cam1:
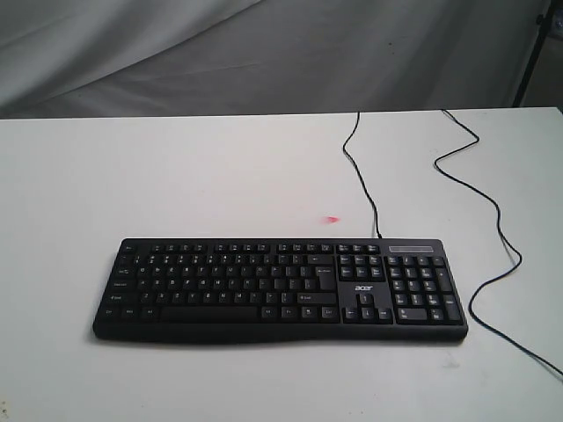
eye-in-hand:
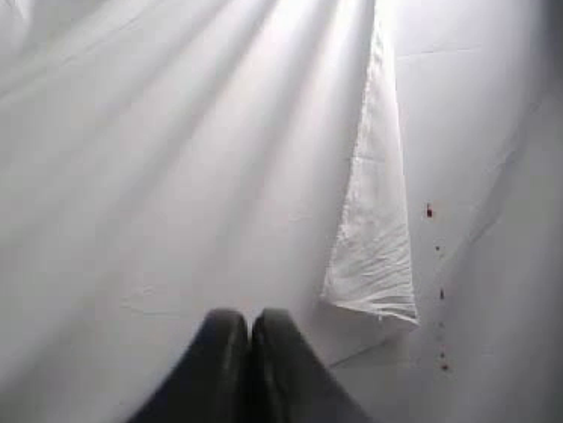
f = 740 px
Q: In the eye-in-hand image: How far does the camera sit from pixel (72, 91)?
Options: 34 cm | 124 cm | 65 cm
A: 124 cm
